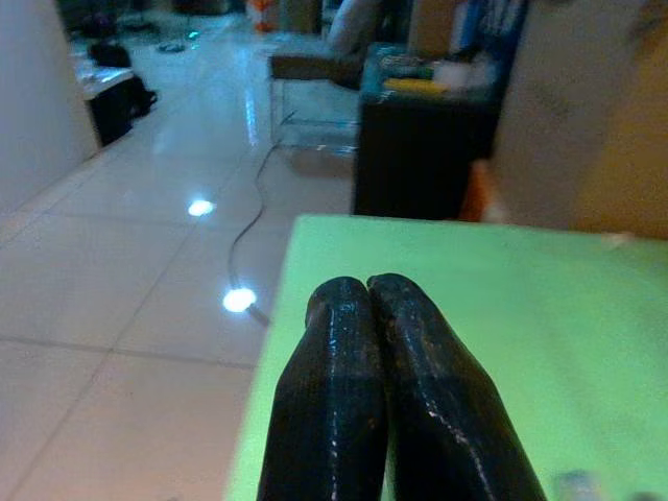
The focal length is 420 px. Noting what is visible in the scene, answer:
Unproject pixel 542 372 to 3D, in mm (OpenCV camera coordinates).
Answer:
(145, 87, 298)

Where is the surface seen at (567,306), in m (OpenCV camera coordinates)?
(0.195, 0.049, 0.358)

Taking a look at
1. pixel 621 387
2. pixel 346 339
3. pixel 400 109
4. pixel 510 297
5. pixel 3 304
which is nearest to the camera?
pixel 346 339

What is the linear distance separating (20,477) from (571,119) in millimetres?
1023

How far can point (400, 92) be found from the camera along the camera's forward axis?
0.821m

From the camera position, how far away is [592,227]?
46.8 cm

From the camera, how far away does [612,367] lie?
12.03 inches

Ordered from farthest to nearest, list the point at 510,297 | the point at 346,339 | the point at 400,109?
the point at 400,109
the point at 510,297
the point at 346,339

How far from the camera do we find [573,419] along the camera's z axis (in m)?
0.267

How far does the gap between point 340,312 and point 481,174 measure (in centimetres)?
76.9

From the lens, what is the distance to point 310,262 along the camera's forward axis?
390mm

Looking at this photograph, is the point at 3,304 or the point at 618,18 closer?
the point at 618,18

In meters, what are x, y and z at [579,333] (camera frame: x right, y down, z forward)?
(0.190, 0.067, 0.332)

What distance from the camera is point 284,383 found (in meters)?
0.065

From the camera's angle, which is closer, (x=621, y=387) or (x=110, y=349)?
(x=621, y=387)

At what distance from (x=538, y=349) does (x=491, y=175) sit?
1.642ft

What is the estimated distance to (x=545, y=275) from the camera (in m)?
0.392

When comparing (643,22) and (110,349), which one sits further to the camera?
(110,349)

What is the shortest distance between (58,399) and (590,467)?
950 mm

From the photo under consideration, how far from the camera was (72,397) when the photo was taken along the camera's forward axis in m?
0.856

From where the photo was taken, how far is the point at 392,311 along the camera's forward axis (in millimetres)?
76

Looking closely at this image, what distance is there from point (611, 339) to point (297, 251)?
27.0 centimetres

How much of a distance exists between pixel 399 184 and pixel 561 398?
0.638m
